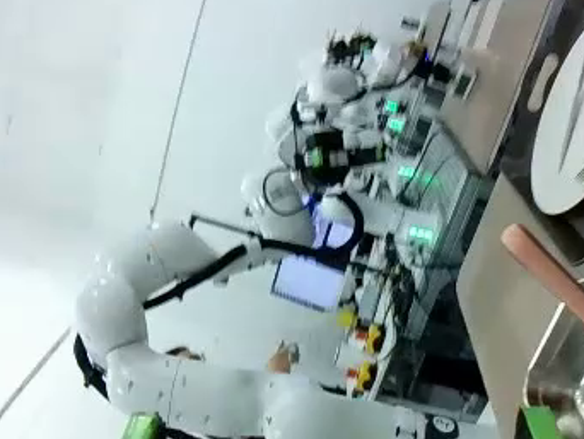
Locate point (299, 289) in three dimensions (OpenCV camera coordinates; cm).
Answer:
(3.7, 35.4, 312.3)

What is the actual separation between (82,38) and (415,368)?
3445 millimetres

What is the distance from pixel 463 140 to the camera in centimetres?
205.9

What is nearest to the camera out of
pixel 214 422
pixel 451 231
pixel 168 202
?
pixel 214 422

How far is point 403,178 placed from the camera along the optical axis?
2.718m

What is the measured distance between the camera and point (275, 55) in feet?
14.378

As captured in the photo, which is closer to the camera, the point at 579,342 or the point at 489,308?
the point at 579,342

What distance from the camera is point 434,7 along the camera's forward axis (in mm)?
4289

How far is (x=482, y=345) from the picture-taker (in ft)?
2.623

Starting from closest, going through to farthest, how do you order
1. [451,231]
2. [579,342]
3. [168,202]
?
[579,342] < [451,231] < [168,202]

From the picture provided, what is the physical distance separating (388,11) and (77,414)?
339.3 cm

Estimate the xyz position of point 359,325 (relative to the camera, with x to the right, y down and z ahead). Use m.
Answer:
(0.251, 0.396, 2.279)

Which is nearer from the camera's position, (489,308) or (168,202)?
(489,308)

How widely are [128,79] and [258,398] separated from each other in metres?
3.852

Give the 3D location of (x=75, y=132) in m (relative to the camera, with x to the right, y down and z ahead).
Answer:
(-1.644, -0.670, 4.481)

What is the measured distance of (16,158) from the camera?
14.874 feet

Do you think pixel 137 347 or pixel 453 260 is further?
pixel 453 260

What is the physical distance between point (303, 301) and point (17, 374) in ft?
5.805

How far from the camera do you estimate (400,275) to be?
2213mm

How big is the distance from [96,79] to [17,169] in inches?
38.75

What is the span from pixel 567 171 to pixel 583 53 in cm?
16.5

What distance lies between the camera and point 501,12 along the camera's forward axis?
1.877 meters

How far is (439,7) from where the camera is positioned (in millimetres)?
4255
